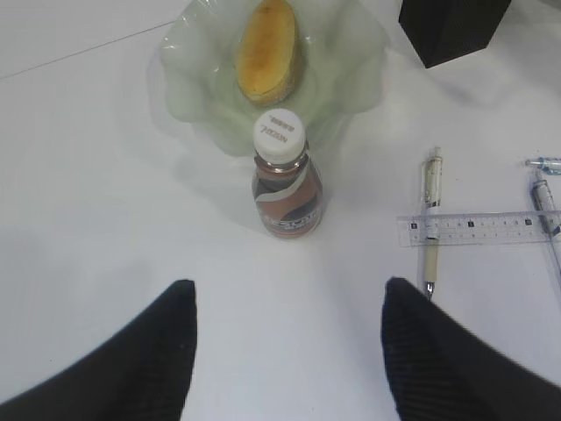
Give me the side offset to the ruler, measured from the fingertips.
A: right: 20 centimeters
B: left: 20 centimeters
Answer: A: right: 20 centimeters
